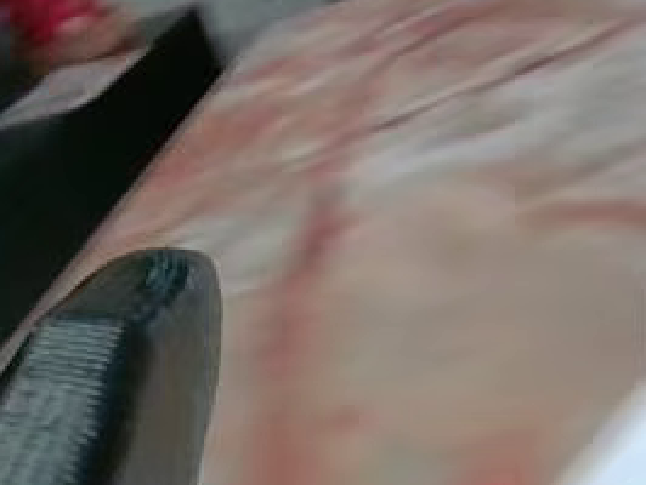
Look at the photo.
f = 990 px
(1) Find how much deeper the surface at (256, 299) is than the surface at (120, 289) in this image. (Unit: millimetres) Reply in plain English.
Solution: It's 363 millimeters deeper.
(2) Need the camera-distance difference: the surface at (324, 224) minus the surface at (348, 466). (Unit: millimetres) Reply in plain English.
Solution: Estimated 174 millimeters.
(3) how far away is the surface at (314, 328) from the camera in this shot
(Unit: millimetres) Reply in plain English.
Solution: It's about 405 millimeters away.
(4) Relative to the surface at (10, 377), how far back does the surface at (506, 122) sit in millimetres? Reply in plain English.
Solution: My estimate is 453 millimeters.
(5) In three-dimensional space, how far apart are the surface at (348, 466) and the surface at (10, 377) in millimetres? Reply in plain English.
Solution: My estimate is 257 millimeters.
